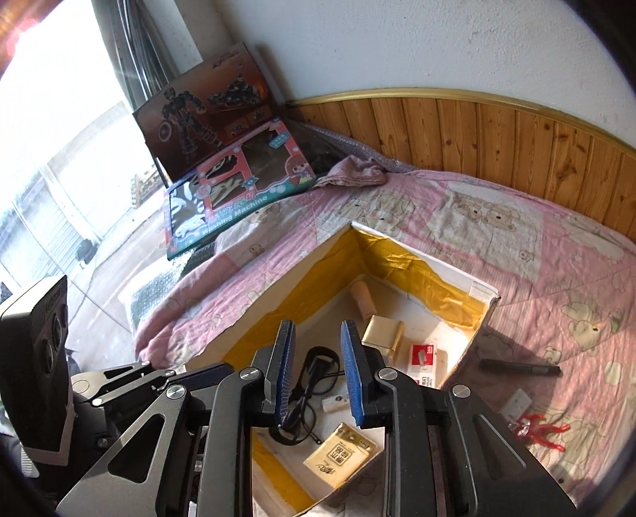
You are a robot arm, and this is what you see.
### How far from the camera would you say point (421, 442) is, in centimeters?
About 4.7 centimeters.

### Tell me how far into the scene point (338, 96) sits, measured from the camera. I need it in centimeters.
About 56.7 centimeters.

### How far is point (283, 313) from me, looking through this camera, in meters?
About 0.337 meters.

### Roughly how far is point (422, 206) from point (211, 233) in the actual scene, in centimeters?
About 53.1 centimeters.

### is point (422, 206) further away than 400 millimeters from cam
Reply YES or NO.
YES.

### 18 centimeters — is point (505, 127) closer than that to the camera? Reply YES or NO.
NO.

